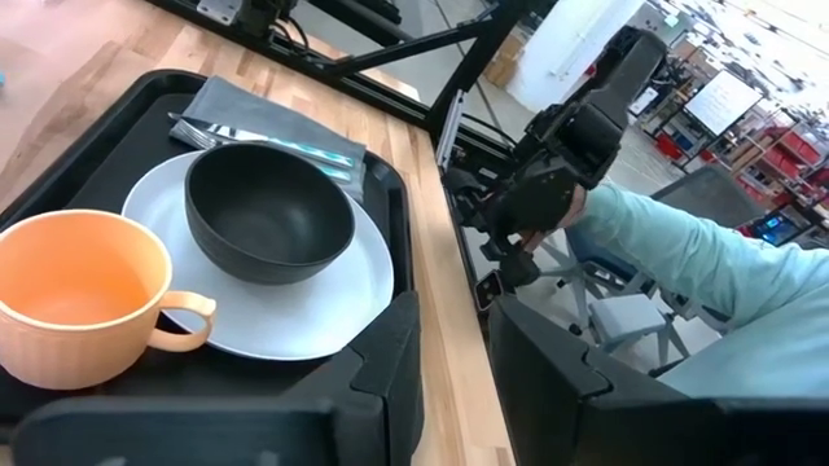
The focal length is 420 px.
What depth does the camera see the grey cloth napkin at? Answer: About 53.4 cm
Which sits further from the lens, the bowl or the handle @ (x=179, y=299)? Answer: The bowl
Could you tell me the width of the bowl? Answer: About 14.9 cm
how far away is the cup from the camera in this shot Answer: About 28.4 cm
